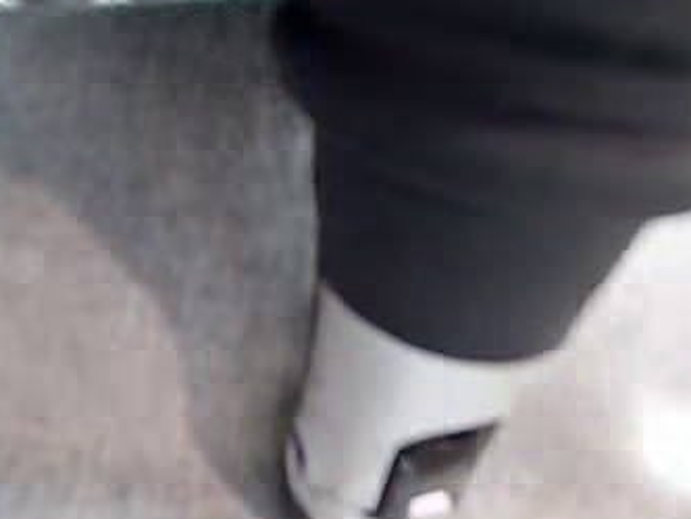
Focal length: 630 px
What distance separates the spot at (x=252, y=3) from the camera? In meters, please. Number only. 0.093
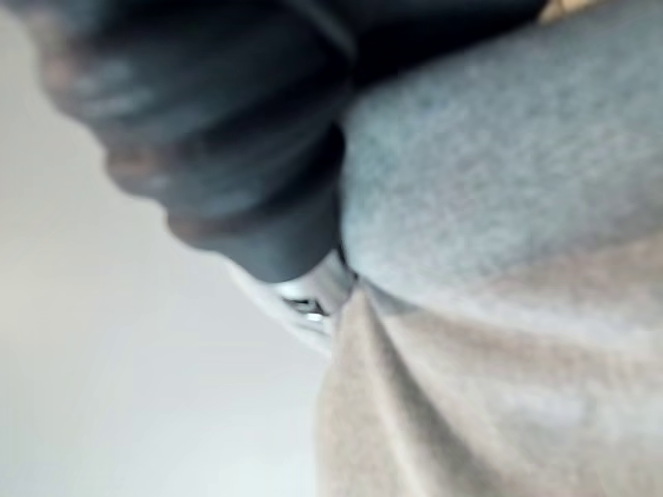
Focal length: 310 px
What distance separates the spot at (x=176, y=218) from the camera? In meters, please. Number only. 0.083
